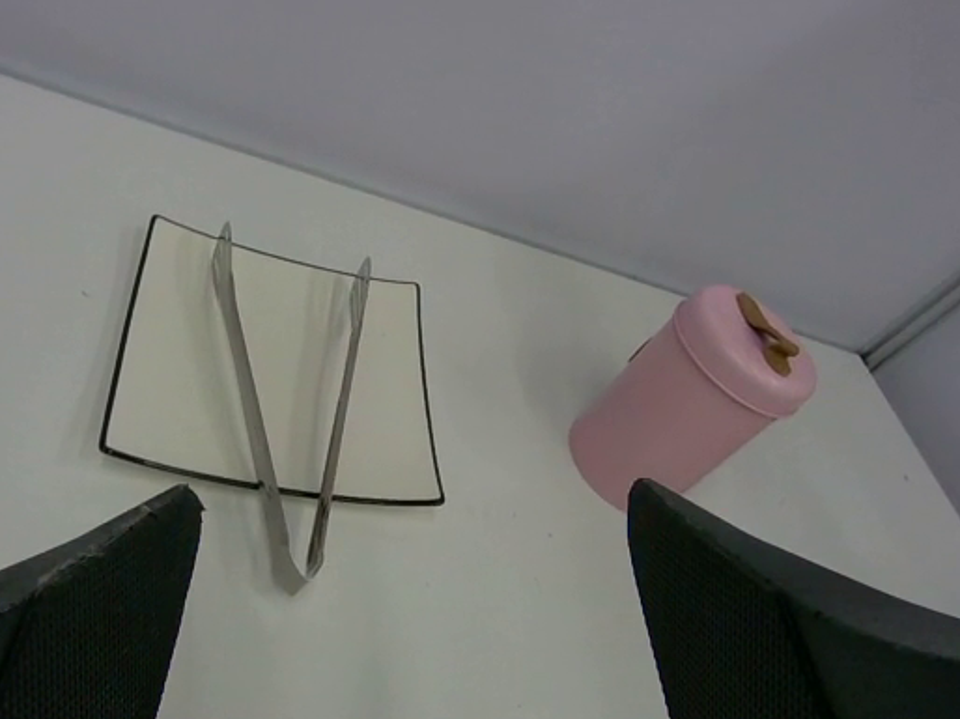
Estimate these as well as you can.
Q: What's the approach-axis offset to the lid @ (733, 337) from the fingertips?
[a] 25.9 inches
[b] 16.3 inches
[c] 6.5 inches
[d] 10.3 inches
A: d
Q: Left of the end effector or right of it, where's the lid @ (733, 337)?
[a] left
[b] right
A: b
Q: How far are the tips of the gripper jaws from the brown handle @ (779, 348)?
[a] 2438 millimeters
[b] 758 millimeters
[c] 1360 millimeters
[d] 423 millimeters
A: d
